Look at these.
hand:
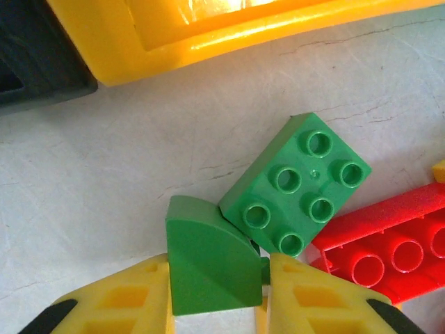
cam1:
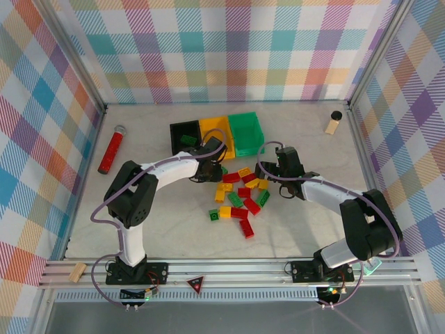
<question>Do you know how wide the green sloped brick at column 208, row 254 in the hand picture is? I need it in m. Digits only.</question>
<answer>0.026</answer>
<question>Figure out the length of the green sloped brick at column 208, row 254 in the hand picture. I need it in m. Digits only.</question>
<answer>0.037</answer>
